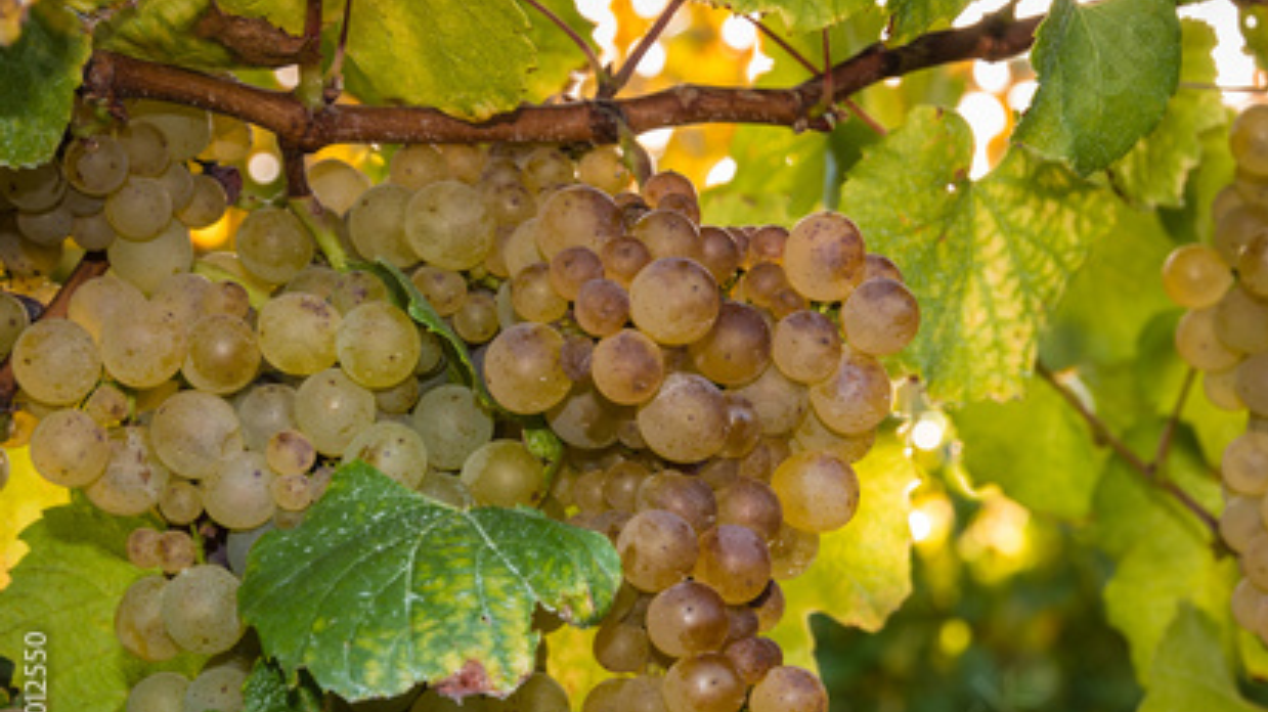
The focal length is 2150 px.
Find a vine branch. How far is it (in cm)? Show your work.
Location: (554, 118)
Endpoints: (93, 90), (1033, 35)
Apparent size = sqrt((1033 - 93)^2 + (90 - 35)^2) = 942 px
Real size: about 16.7 cm
Depth = focal length * real size / apparent size = 2150 * 16.7 / 942 = 38.1 cm
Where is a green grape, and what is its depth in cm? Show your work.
Location: (194, 434)
Endpoints: (151, 437), (241, 431)
Apparent size = sqrt((241 - 151)^2 + (437 - 431)^2) = 90 px
Real size: about 1.5 cm
Depth = focal length * real size / apparent size = 2150 * 1.5 / 90 = 35.8 cm
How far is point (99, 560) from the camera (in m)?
0.396
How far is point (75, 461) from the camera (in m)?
0.350
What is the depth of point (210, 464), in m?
0.351
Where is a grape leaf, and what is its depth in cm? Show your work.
Location: (419, 590)
Endpoints: (241, 593), (618, 581)
Apparent size = sqrt((618 - 241)^2 + (593 - 581)^2) = 377 px
Real size: about 5.6 cm
Depth = focal length * real size / apparent size = 2150 * 5.6 / 377 = 31.9 cm
